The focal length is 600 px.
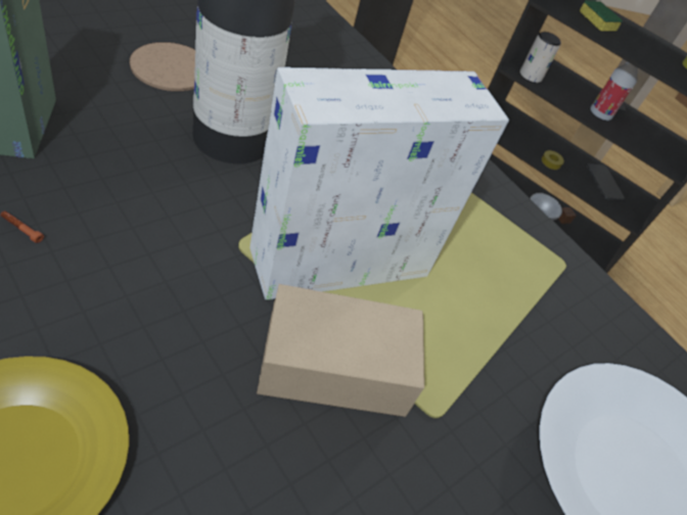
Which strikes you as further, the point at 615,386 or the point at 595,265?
the point at 595,265

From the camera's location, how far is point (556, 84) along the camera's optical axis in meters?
1.66

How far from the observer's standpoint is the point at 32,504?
0.41m

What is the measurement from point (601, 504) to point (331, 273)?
0.31 metres

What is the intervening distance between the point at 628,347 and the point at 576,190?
1.18m

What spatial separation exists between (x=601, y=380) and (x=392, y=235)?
247 mm

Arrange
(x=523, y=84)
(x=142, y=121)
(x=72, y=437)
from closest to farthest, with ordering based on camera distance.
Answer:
(x=72, y=437) < (x=142, y=121) < (x=523, y=84)

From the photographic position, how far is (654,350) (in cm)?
62.4

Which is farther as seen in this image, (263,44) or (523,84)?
(523,84)

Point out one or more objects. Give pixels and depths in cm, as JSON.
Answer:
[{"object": "bolt", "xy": [23, 227], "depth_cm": 54.6}, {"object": "coaster", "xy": [165, 65], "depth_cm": 74.2}, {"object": "box", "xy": [367, 174], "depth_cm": 46.3}]

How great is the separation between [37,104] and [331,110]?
1.134 ft

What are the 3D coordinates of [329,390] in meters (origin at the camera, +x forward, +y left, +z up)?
(0.484, 0.011, -0.107)

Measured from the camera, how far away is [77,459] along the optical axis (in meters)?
0.43

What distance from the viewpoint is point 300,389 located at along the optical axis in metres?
0.48

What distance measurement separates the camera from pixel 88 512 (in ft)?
1.33

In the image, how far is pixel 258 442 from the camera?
473mm

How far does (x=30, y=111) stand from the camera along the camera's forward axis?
584 mm

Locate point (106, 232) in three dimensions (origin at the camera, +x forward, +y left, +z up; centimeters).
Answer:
(57.1, 21.9, 2.3)
